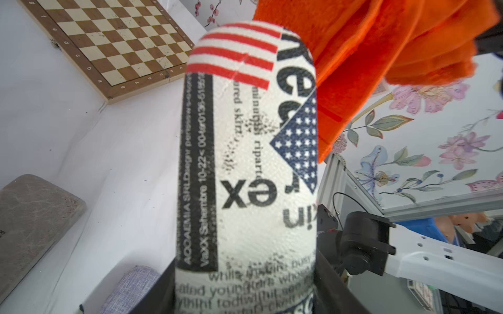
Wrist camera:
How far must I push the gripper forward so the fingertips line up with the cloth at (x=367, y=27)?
It's 61 mm.

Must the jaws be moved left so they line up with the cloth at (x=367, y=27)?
no

